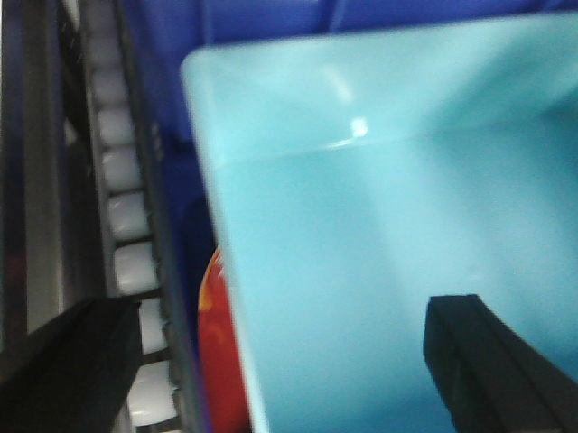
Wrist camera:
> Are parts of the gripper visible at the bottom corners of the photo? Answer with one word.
Yes
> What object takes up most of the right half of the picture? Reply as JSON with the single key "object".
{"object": "plastic bin"}
> depth of the spot at pixel 121,291
28.2 centimeters
> How far is the blue bin at 387,253 from me, looking through this camera?
29.9 centimeters
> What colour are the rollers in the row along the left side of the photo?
Whitish grey
